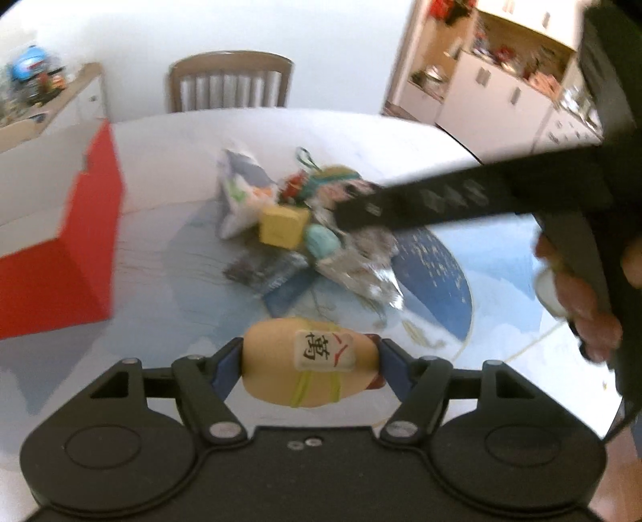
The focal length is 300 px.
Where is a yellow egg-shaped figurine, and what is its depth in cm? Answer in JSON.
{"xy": [297, 363], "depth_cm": 12.5}
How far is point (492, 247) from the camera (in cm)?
39.2
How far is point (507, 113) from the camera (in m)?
1.67
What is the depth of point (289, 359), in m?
0.12
